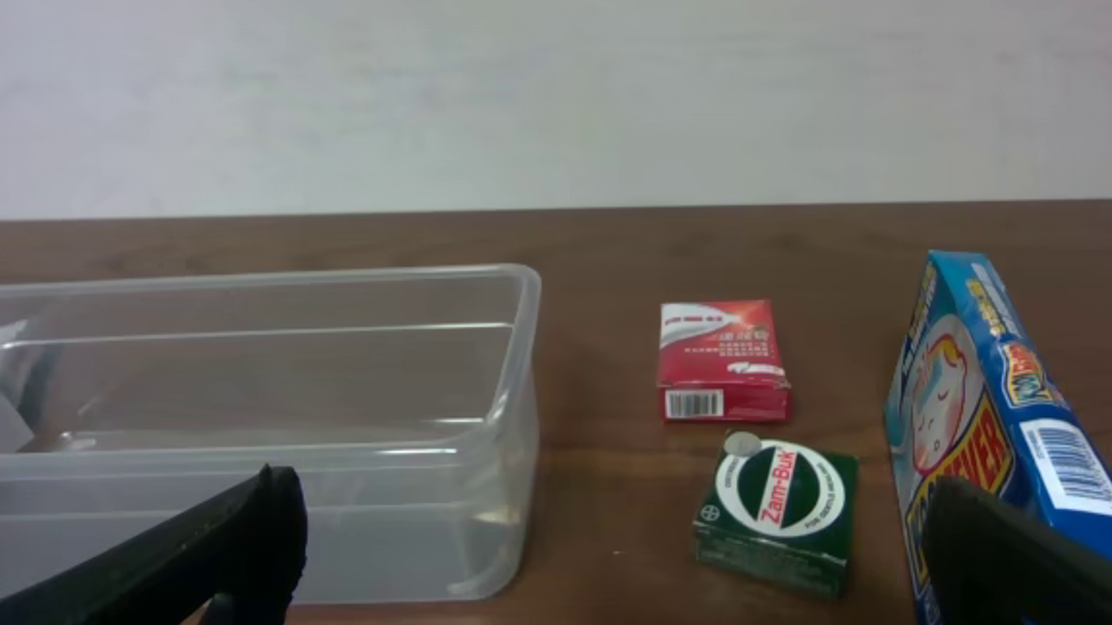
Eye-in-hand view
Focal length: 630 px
Input: Could a parallel gripper set to 2.7 centimeters close around the red box at (724, 384)?
Options: No | Yes
Output: No
Input: Am I right that the green Zam-Buk box at (770, 525) is wider than 3 centimeters?
Options: No | Yes
Output: Yes
Input: As seen in the photo, which lies farther from the camera: the blue carton or the green Zam-Buk box at (770, 525)?
Options: the blue carton | the green Zam-Buk box
Output: the green Zam-Buk box
Input: Measure the container at (341, 374) to the green Zam-Buk box at (770, 525), straight line.
Options: 37.4 centimeters | 24.3 centimeters
Output: 24.3 centimeters
Input: Estimate the camera's range to the container.
Options: 35.3 centimeters | 4.1 centimeters | 8.4 centimeters | 17.2 centimeters
Output: 35.3 centimeters
